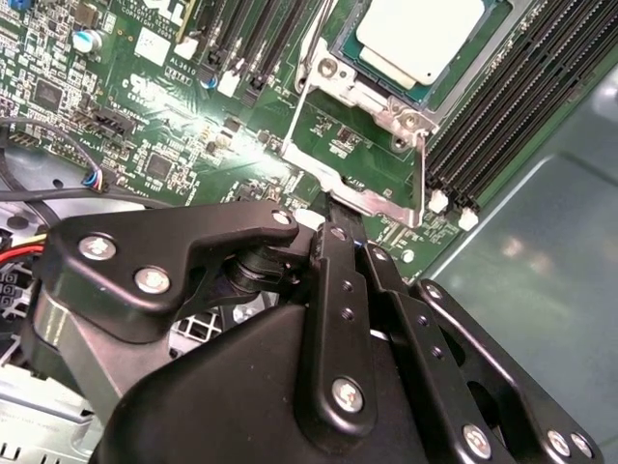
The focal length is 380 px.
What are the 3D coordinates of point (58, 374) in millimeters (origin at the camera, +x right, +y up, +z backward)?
(-50, -29, -75)

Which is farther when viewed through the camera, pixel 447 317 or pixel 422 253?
pixel 422 253

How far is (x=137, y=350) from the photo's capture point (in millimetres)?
68

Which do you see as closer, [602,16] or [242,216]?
[242,216]

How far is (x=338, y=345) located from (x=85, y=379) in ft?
0.15

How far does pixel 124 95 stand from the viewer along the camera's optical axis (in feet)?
0.59

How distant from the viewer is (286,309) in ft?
0.28

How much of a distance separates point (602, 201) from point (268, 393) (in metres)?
0.16

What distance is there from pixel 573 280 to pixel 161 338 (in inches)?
6.17

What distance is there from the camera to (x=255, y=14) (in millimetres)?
161

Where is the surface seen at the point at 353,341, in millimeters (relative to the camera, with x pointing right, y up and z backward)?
(9, -23, -77)

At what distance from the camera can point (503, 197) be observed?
0.20 meters

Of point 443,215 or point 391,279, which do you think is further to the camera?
point 443,215

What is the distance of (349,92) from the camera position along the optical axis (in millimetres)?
177

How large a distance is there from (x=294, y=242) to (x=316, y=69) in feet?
0.30

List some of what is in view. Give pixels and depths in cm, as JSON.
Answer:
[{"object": "cpu cover", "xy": [372, 97], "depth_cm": 17.5}]

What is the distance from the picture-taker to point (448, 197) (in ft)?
0.65

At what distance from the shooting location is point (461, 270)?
0.21 m
